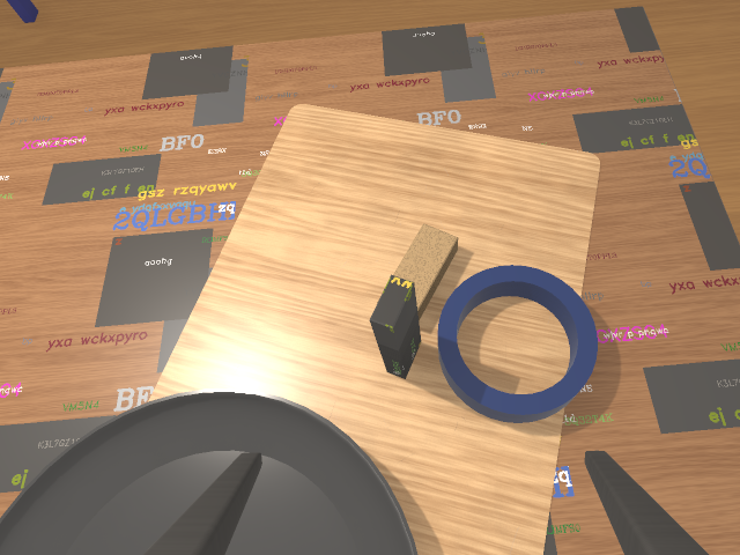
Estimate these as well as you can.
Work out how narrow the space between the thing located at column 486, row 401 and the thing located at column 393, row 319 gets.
0.012 m
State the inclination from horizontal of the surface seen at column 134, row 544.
0°
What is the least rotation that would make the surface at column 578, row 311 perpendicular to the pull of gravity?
1°
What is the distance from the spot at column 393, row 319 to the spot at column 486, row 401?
0.089 m
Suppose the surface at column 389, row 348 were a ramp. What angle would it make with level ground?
90°
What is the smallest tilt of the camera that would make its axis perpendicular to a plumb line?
62°
